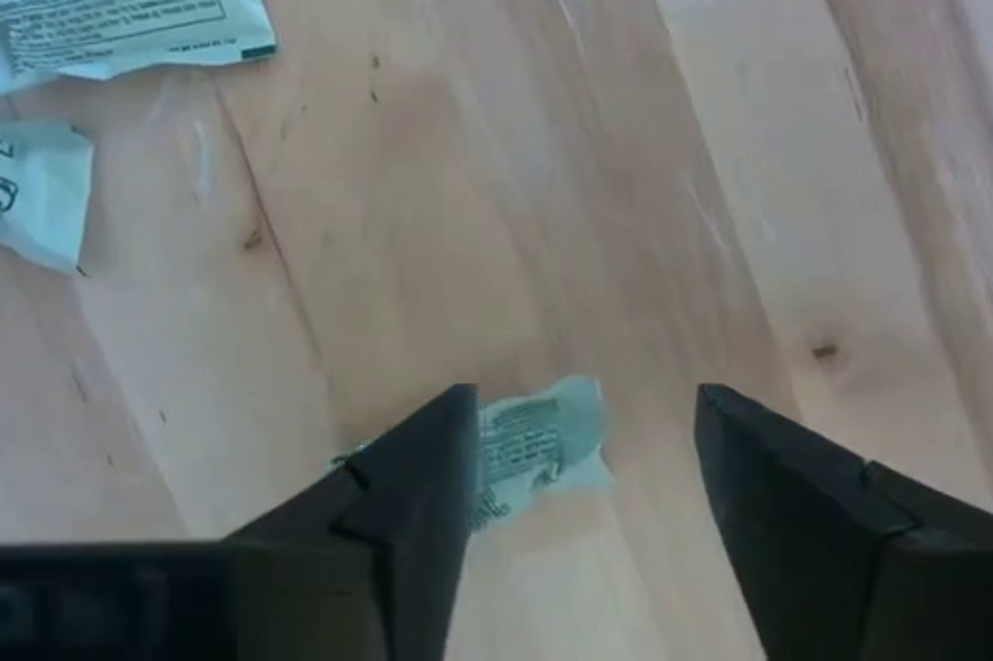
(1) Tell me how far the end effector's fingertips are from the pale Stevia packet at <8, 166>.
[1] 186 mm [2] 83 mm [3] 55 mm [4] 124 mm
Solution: 4
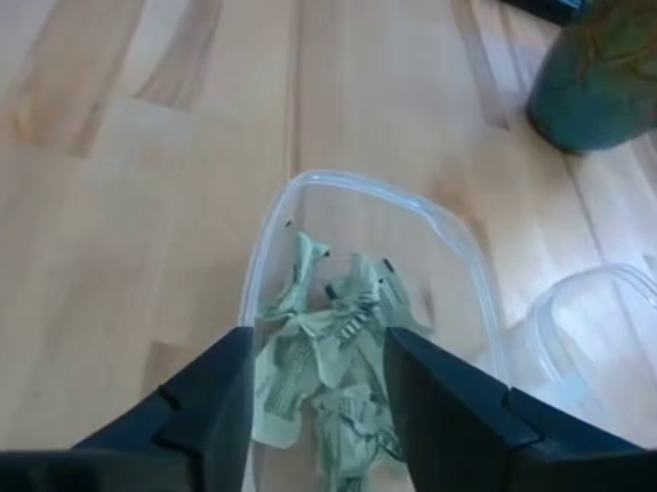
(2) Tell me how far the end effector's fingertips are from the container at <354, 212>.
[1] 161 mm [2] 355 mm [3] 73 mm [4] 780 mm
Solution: 1
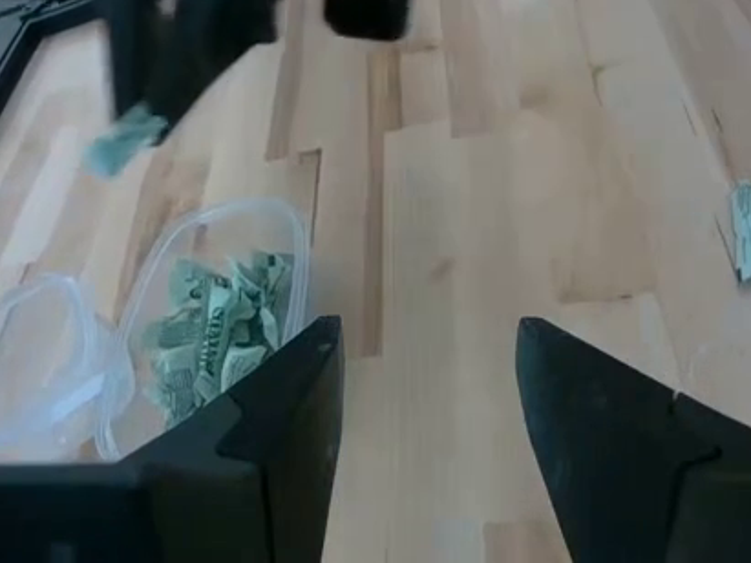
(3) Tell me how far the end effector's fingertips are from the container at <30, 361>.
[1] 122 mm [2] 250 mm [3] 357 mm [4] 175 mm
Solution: 3
